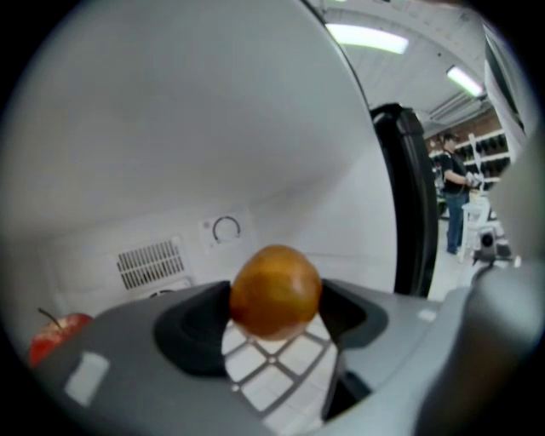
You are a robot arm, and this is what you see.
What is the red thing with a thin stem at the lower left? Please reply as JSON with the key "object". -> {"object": "apple"}
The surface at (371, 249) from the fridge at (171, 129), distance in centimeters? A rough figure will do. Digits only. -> 16
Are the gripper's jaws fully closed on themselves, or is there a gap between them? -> Partly open, with a gap
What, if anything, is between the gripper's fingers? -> A round, orange-brown object that looks like a fruit is between the fingers.
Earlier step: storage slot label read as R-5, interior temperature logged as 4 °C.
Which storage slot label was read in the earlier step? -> R-5
